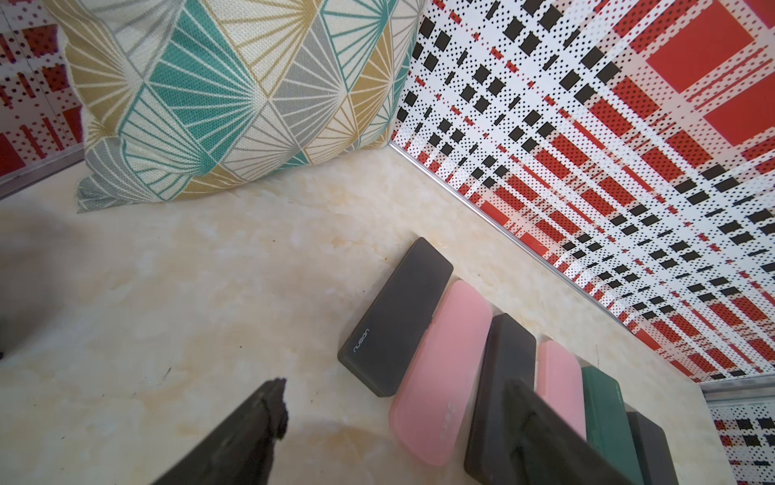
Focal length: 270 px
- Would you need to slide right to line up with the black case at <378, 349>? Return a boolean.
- False
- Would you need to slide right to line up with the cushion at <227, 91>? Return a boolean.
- False
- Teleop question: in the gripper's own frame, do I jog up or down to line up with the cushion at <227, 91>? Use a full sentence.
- In the gripper frame, pointing straight at the cushion at <227, 91> requires the gripper to move up.
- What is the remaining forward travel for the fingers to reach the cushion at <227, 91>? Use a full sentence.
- In the pointing direction, the distance still to close between the jaws and the cushion at <227, 91> is 0.173 m.
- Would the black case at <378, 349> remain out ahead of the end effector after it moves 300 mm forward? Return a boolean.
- False
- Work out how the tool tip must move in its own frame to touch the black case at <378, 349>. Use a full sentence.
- Using the gripper's own axes, the move from the fingertips to the black case at <378, 349> is 0.014 m left, 0.136 m down and 0.144 m forward.
